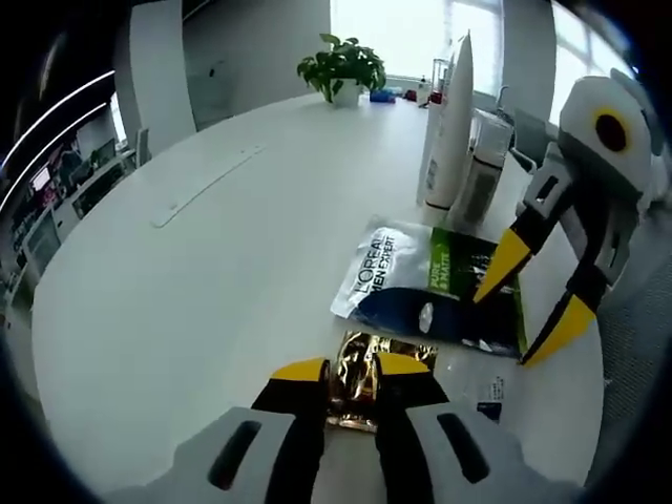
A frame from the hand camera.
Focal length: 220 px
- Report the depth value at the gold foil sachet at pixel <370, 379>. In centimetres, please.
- 11.8 cm
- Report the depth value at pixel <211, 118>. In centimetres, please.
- 240.6 cm
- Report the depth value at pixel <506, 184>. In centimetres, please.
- 29.9 cm
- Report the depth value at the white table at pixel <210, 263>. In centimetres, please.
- 19.1 cm
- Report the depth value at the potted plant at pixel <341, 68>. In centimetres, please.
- 64.6 cm
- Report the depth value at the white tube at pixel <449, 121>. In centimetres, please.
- 12.9 cm
